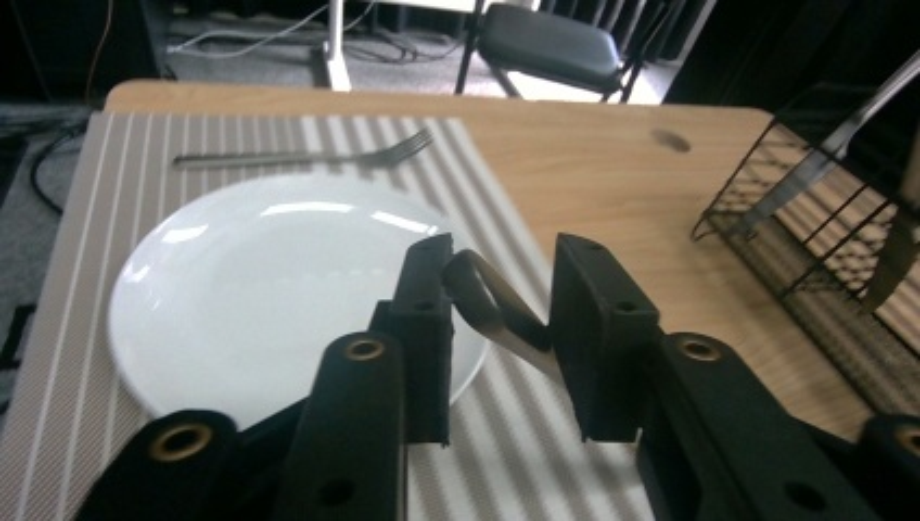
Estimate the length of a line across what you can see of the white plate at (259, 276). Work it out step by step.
Physical span ~ 19.0 cm
Edges: (138, 399), (367, 183)
Span in the image = sqrt((367 - 138)**2 + (399 - 183)**2) = 315 px
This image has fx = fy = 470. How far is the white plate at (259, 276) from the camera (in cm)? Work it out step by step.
Depth = focal length * physical span / span in the image = 470 * 19.0 / 315 = 28.3 cm
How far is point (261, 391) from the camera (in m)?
0.23
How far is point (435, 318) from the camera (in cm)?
7.7
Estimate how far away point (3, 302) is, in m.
0.91
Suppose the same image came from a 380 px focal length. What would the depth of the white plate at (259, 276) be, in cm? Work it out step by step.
Depth = focal length * physical span / span in the image = 380 * 19.0 / 315 = 22.9 cm
